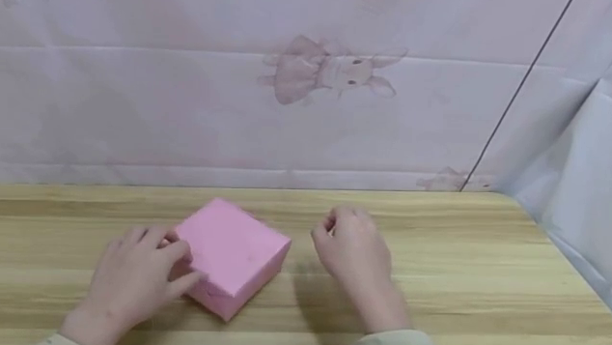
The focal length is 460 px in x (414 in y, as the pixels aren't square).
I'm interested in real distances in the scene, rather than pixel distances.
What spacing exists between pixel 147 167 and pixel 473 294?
1.581ft

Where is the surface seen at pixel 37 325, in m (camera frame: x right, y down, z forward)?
(-0.298, 0.192, 0.467)

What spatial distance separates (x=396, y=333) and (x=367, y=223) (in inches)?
5.18

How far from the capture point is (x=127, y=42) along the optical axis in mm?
549

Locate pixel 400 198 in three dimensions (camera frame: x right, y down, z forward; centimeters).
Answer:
(14.4, 4.6, 79.5)

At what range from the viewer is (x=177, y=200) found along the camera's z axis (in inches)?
27.42

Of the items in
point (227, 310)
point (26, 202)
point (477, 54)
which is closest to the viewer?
point (227, 310)

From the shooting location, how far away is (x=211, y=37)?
1.898 feet

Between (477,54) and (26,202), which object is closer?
(26,202)

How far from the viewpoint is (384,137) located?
744 millimetres

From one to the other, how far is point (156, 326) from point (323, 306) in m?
0.205

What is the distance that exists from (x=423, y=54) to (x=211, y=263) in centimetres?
41.3

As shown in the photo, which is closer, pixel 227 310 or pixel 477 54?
pixel 227 310

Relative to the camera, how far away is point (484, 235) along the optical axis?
2.499ft

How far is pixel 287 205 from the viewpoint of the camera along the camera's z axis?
2.370ft

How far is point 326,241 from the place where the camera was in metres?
0.529

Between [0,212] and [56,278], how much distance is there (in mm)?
163

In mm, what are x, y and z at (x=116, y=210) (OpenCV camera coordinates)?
(-276, 62, 641)

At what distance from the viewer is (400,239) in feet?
2.366

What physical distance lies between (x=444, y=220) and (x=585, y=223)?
0.547ft

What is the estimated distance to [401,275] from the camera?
0.654 m

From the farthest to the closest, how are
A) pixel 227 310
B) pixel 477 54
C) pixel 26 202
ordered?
pixel 477 54 > pixel 26 202 > pixel 227 310
